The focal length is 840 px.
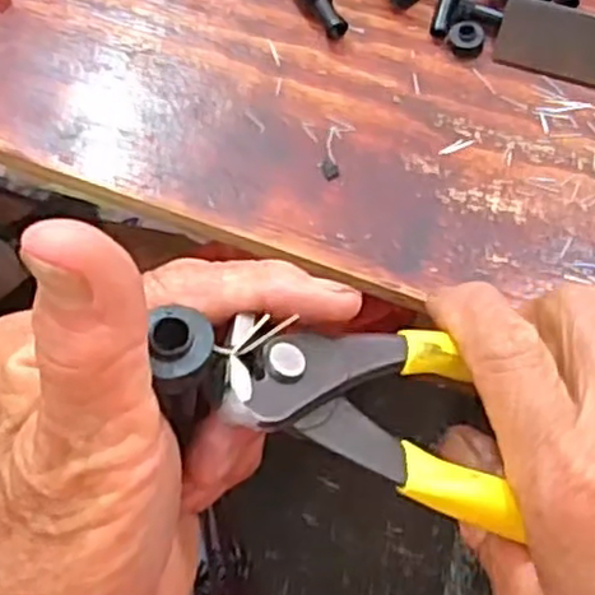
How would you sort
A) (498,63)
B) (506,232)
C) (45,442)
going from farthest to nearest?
(498,63), (506,232), (45,442)

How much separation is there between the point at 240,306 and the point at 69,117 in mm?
255

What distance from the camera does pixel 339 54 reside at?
43.9 centimetres

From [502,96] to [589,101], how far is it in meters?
0.05

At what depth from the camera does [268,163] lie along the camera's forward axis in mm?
416

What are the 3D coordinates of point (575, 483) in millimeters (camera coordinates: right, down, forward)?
(66, 44, 197)

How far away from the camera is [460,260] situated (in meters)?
0.39

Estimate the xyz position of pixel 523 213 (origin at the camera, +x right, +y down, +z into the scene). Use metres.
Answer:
(0.109, -0.040, 0.394)

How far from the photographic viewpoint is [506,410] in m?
0.21

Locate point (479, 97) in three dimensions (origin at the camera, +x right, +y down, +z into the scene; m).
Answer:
(0.095, -0.104, 0.423)

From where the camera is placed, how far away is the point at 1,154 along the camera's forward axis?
0.43 m

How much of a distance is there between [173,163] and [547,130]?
188 mm

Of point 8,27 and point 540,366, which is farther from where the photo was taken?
point 8,27

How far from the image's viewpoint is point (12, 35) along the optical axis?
455 mm

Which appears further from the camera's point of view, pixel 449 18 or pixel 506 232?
pixel 449 18

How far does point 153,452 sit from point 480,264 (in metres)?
0.22

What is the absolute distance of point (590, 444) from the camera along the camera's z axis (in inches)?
8.01

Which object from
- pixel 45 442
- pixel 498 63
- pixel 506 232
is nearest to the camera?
pixel 45 442

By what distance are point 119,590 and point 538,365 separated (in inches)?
4.46

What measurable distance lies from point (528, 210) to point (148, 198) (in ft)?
0.60

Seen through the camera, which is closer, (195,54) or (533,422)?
(533,422)

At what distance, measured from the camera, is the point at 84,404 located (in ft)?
0.62

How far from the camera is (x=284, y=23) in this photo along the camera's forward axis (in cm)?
45.1
